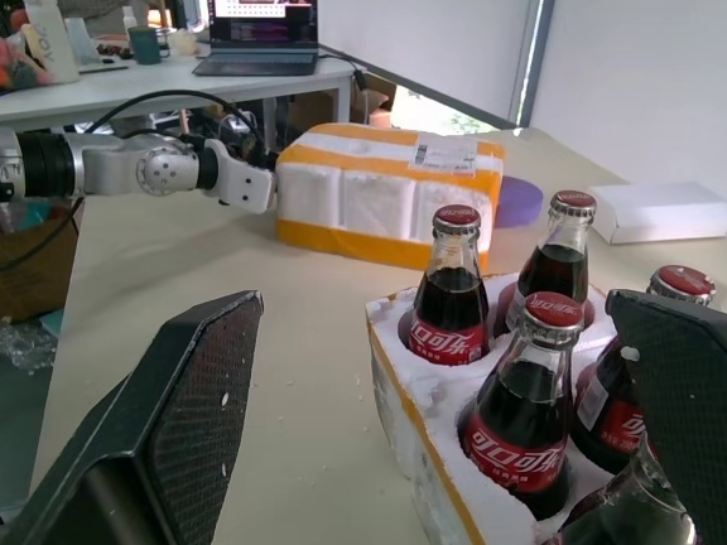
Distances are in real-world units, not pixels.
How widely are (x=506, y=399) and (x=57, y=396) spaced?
374mm

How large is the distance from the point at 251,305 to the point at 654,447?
0.077 metres

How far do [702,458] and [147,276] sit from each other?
554mm

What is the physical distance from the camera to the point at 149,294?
51.9cm

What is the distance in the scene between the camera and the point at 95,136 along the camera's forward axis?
47.1cm

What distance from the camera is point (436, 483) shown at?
25.4 centimetres

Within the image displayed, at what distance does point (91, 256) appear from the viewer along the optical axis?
58.2cm

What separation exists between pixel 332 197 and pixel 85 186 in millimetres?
239

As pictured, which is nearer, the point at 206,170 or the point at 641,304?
the point at 641,304

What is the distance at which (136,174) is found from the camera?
0.482 metres

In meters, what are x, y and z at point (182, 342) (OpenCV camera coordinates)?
(-0.026, 0.010, 0.072)

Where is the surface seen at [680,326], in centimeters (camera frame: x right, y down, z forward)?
(5.1, 0.9, 7.9)

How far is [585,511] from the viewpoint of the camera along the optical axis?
18.7 centimetres

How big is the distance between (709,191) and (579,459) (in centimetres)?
56.9

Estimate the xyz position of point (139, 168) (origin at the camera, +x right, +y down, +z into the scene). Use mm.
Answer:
(-217, -101, 480)

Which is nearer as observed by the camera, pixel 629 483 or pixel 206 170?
pixel 629 483

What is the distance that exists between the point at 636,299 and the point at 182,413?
80 mm

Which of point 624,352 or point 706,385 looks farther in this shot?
point 624,352

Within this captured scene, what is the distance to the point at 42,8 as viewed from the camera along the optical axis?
3.806 feet

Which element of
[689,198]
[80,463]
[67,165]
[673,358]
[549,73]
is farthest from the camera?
[549,73]

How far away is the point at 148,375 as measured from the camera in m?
0.066

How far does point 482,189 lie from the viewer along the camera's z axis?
0.497m

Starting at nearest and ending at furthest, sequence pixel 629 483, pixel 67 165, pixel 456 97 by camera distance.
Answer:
pixel 629 483
pixel 67 165
pixel 456 97
